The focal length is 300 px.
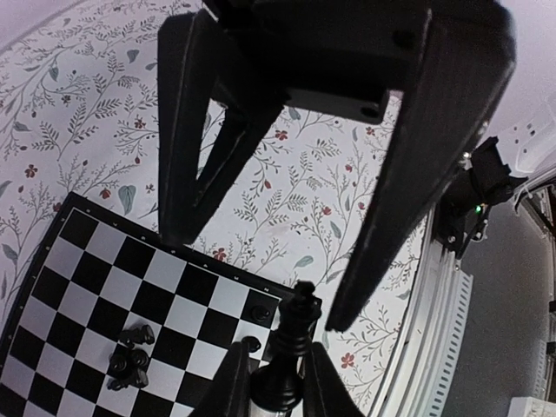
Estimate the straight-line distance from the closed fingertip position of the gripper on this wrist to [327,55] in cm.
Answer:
10.6

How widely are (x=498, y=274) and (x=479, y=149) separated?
250mm

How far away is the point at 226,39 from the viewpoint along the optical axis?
93 mm

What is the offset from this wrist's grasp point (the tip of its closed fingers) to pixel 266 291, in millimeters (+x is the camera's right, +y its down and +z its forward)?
(-9, 33, 186)

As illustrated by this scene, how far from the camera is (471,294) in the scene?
1.301ft

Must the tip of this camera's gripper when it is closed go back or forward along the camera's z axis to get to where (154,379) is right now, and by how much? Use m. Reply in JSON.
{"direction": "forward", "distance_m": 0.118}

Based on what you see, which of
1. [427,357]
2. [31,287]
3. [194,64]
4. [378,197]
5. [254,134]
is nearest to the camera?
[378,197]

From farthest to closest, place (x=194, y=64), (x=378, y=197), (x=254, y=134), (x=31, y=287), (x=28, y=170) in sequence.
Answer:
(x=28, y=170) → (x=31, y=287) → (x=254, y=134) → (x=194, y=64) → (x=378, y=197)

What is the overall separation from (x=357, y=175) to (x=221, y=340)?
0.28 m

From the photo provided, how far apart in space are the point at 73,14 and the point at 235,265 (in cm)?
49.5

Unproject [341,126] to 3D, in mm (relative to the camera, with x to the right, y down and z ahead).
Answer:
(101, -119, 434)

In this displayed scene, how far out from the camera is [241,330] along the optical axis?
0.842 feet

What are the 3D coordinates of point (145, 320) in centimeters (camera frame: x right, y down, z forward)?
(-11.5, 10.2, 23.1)

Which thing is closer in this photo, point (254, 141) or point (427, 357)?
point (254, 141)

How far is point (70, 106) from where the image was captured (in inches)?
11.67

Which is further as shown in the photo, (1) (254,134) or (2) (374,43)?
(1) (254,134)

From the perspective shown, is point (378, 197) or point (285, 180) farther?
point (285, 180)

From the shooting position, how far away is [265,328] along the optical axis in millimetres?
265

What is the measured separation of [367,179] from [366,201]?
3.8 centimetres

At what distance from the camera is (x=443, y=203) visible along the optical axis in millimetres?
440

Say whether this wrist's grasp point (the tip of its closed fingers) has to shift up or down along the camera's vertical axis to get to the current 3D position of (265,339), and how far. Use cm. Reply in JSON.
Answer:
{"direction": "down", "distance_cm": 7.6}

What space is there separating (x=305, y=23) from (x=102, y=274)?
0.839 feet

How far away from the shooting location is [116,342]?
21.4 cm

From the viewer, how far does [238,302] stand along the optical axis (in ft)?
0.88

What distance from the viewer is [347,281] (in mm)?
70

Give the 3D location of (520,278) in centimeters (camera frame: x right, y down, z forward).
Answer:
(52.7, 15.9, 47.2)

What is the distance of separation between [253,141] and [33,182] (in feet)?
0.92
